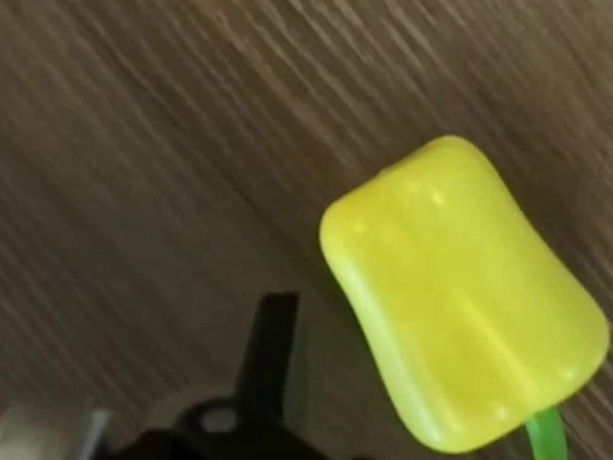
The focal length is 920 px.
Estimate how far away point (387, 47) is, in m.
0.203
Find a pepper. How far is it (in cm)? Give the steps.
Position in the image: (466, 303)
Edges: (386, 388), (566, 268)
Size in the image = √((566 - 386)² + (388 - 268)²) = 216 px
True size ≈ 4.3 cm
Distance from the camera = focal length · true size / size in the image = 920 · 4.3 / 216 = 18.3 cm
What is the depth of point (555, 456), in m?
0.219
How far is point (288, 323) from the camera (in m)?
0.141
